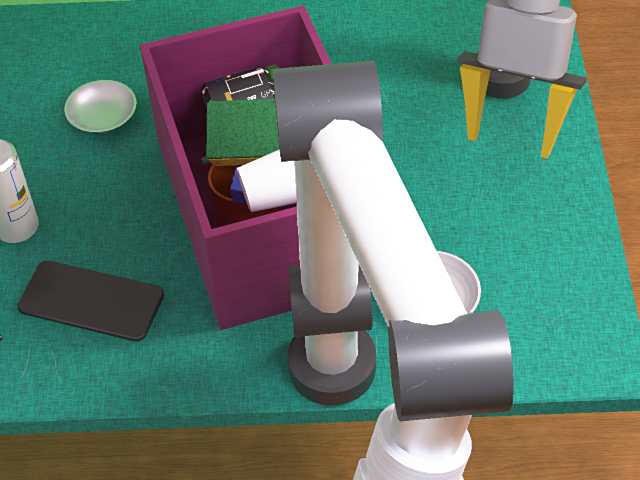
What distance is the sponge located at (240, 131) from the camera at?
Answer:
144 cm
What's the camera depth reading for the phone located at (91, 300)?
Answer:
146 cm
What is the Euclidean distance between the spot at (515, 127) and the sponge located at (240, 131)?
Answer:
38 cm
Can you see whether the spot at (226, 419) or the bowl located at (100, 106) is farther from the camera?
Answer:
the bowl located at (100, 106)
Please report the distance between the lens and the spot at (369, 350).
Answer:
138 cm
